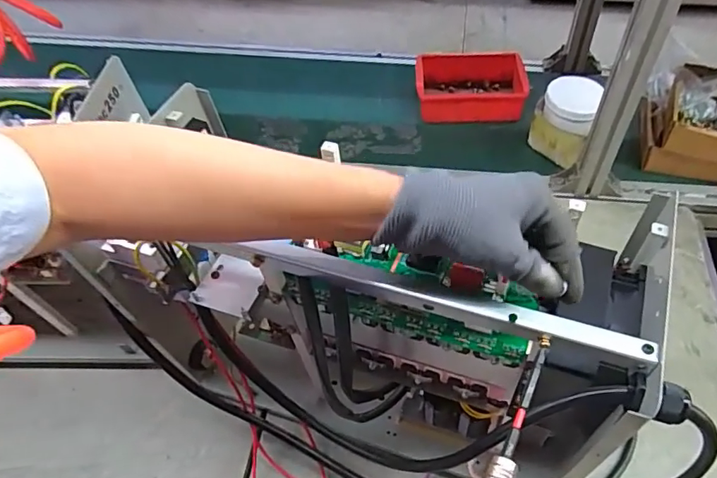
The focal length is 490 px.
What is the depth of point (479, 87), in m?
0.889
